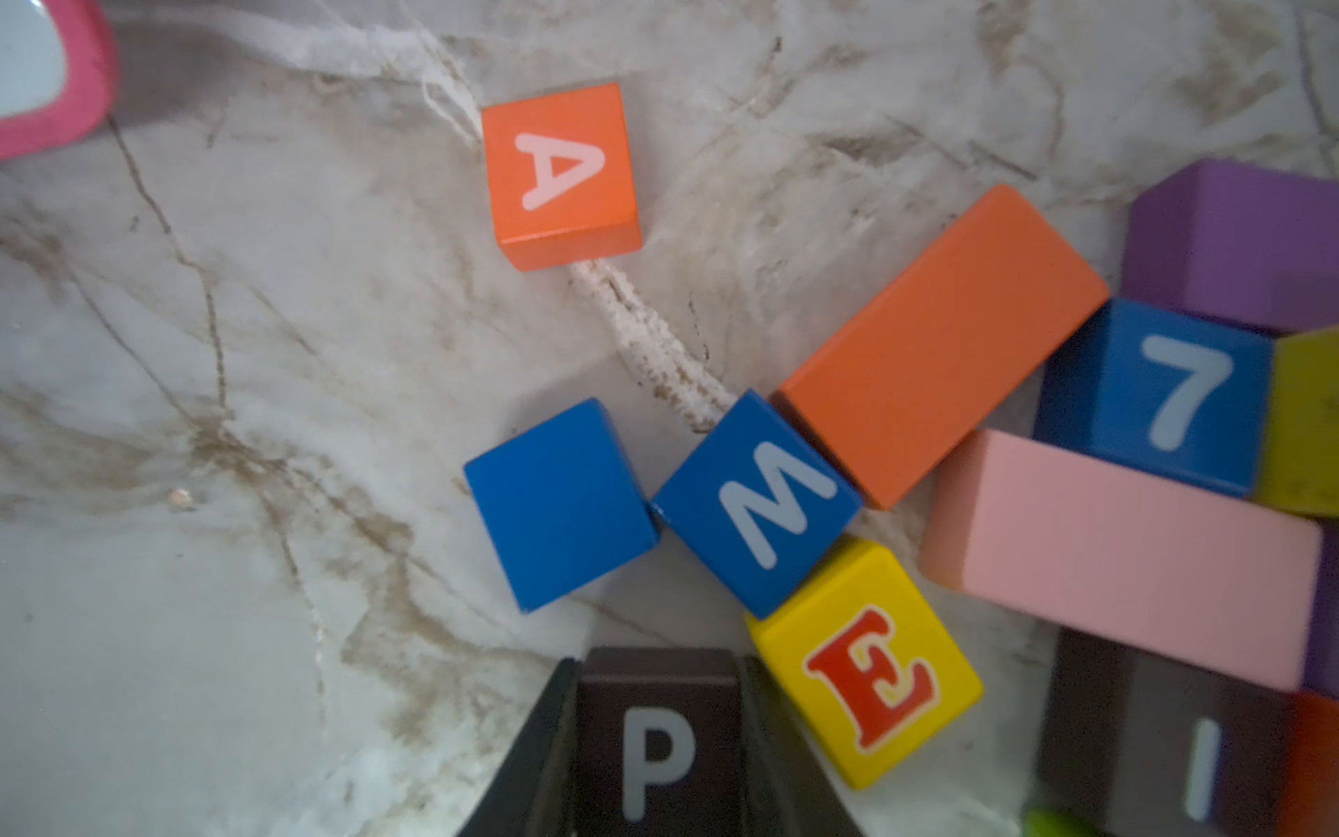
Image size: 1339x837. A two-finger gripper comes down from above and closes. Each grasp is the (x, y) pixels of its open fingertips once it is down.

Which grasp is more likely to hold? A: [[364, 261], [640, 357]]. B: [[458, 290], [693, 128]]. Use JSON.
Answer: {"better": "B", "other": "slips"}

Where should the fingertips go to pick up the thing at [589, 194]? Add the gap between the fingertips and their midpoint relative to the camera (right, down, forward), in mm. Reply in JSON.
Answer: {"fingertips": [[458, 214], [684, 172]], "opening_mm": 52, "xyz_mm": [-20, -47, 107]}

